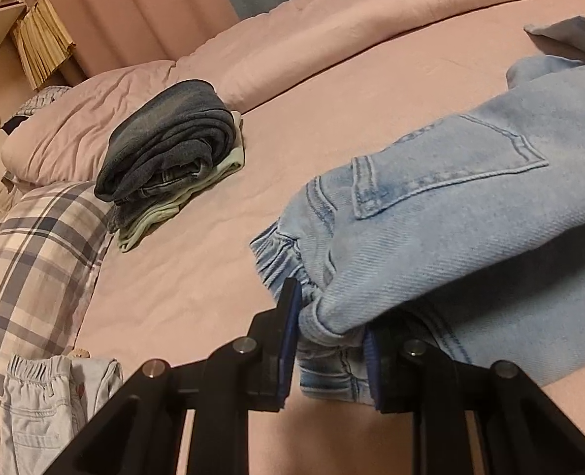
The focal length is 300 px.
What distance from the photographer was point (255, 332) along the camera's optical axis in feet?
0.299

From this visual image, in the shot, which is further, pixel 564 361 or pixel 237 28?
pixel 237 28

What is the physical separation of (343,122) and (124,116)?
0.500 m

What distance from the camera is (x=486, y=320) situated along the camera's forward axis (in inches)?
4.45

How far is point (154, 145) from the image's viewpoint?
27.5 cm

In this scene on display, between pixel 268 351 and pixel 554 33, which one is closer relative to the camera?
pixel 268 351

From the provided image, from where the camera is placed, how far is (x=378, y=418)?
4.53 inches

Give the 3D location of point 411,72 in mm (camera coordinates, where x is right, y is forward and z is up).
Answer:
(122, 270, 175)

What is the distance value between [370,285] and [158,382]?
6.8 cm

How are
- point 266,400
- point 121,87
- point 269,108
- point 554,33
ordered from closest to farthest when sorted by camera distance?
point 266,400, point 554,33, point 269,108, point 121,87

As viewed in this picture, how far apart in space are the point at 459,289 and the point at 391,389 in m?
0.070

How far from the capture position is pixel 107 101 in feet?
1.786

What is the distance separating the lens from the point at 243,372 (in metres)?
0.076

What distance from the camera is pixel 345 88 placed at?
1.030 feet

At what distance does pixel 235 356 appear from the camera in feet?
0.262

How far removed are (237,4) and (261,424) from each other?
1.132 m

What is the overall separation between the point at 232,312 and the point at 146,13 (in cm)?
111.7

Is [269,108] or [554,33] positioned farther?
[269,108]

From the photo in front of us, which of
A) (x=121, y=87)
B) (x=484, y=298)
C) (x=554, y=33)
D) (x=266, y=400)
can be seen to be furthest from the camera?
(x=121, y=87)

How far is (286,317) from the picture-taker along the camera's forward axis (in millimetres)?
97

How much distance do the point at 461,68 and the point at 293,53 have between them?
24.4 cm

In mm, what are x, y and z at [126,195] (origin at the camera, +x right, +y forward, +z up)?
(-171, 276, 39)

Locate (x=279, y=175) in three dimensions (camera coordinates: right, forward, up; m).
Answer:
(-0.012, 0.256, 0.052)
